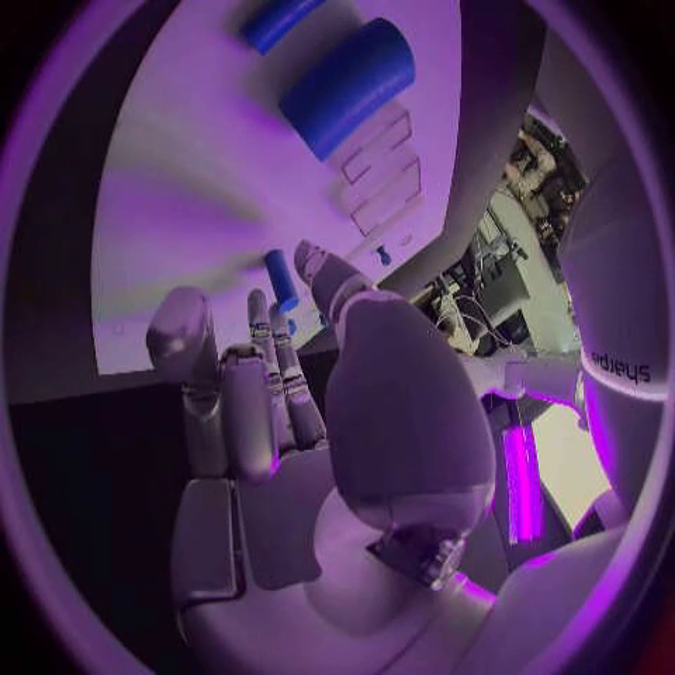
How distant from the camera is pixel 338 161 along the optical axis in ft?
0.35

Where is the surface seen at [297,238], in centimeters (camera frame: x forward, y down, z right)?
(15.4, -6.9, -3.0)

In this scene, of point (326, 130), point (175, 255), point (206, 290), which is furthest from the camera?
point (206, 290)

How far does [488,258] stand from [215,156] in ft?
5.95

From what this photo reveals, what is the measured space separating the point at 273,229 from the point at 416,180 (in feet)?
0.41

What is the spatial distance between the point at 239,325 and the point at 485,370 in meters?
0.55

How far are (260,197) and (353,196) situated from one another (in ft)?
0.22

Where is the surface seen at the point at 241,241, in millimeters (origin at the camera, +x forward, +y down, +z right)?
(124, -57, -68)

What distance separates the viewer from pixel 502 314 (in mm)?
1169

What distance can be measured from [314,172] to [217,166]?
0.06m

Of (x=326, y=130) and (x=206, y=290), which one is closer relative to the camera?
(x=326, y=130)

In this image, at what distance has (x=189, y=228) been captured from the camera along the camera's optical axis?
0.09 m

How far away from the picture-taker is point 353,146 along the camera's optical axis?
102mm

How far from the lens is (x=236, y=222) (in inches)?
4.30

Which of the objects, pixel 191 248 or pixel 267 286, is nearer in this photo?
pixel 191 248

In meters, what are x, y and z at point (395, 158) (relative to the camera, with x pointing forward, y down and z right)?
(0.110, -0.104, 0.046)

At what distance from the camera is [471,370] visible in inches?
15.00

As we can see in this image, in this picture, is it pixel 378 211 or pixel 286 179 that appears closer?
pixel 286 179

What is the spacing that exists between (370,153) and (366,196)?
0.03 m

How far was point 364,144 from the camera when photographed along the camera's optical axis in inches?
3.77

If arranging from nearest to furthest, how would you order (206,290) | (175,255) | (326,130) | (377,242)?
(326,130) < (175,255) < (206,290) < (377,242)

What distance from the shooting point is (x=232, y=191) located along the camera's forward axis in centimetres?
9.0

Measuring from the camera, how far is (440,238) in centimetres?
33.8
